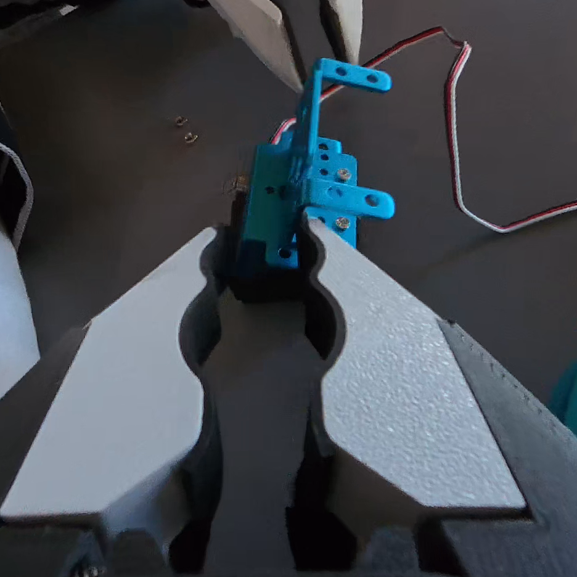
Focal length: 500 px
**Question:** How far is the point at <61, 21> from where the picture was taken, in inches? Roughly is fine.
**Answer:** 13 in

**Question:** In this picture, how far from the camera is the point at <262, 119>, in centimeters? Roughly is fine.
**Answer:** 24 cm

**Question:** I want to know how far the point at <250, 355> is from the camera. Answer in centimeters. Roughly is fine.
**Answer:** 19 cm

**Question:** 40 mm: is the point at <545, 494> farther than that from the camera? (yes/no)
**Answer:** Yes

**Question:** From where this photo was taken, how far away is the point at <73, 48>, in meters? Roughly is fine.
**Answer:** 0.30 m

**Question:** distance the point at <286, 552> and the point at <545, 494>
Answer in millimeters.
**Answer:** 110 mm

